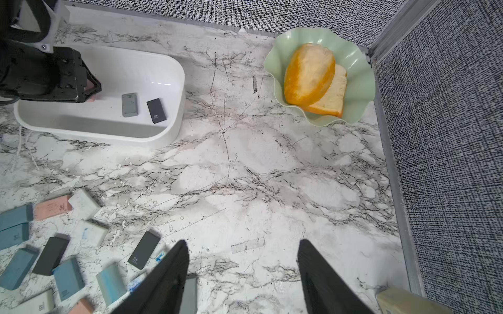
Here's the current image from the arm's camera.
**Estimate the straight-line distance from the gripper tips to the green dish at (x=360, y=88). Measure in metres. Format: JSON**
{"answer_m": 0.404}

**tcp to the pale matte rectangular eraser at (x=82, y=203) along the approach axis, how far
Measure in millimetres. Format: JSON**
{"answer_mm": 157}

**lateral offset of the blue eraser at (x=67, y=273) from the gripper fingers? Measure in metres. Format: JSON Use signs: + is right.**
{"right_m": -0.260}

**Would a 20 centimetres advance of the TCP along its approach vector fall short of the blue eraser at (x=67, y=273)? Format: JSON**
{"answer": false}

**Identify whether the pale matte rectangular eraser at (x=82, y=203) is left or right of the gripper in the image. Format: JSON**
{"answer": "left"}

